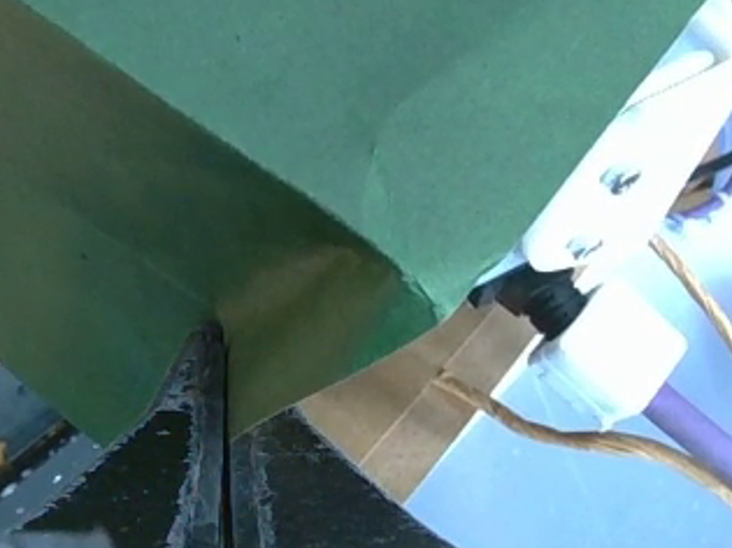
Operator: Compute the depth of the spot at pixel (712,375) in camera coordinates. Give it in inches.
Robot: 25.6 inches.
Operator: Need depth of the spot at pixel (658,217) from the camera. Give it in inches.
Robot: 6.6 inches.
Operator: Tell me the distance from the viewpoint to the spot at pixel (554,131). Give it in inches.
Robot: 4.1 inches.
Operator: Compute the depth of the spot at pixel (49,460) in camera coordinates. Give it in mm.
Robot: 345 millimeters.
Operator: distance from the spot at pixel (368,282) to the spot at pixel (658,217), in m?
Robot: 0.085 meters.
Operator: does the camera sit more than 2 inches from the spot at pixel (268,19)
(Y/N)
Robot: Y.
